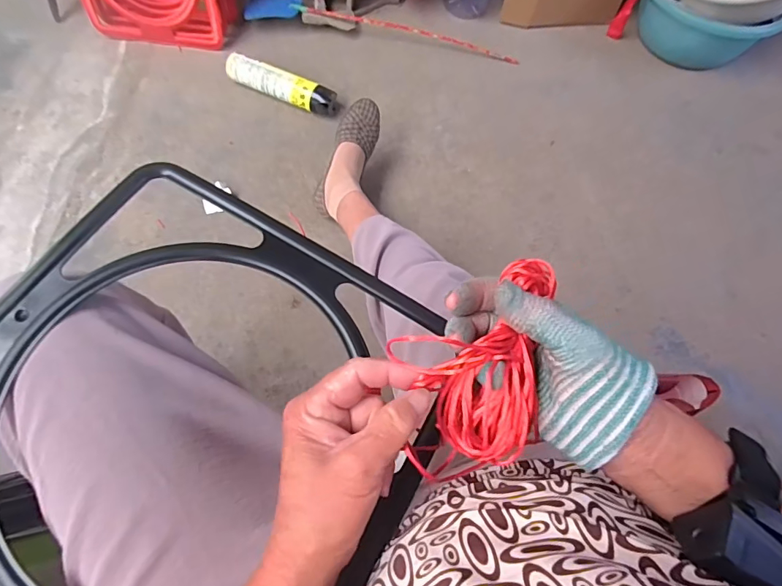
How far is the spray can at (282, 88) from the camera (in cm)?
107.9
